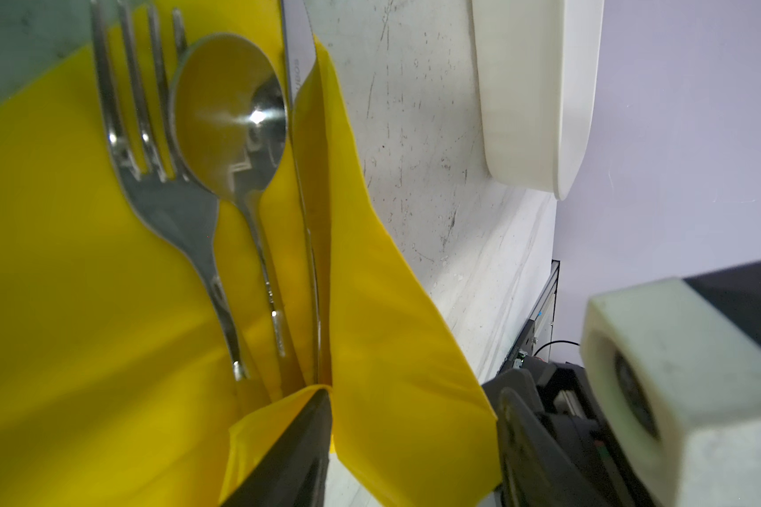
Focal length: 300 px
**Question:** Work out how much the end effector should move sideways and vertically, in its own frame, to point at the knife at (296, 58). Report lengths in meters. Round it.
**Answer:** left by 0.04 meters, up by 0.09 meters

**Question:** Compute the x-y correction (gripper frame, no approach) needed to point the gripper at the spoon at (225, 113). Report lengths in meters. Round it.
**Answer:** left by 0.06 meters, up by 0.08 meters

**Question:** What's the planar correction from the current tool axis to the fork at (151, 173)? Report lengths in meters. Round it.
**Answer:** left by 0.07 meters, up by 0.07 meters

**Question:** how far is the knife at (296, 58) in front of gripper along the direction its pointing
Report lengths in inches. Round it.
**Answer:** 3 inches

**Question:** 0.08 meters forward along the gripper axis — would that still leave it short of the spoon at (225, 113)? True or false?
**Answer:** false

